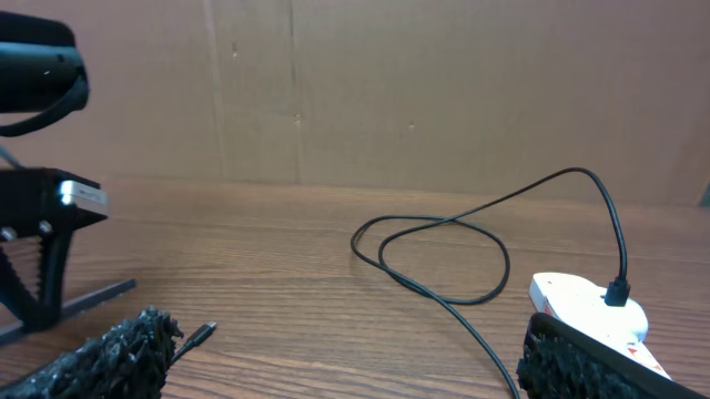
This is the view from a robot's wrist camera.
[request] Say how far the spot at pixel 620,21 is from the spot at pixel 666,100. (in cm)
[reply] 13.8 centimeters.
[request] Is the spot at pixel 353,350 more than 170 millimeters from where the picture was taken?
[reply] Yes.
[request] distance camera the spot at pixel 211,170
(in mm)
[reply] 668 millimeters.
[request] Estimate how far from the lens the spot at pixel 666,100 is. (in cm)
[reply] 52.2 centimeters.
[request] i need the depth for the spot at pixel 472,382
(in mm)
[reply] 289 millimeters.
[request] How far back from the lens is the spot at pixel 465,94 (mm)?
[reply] 557 millimeters.
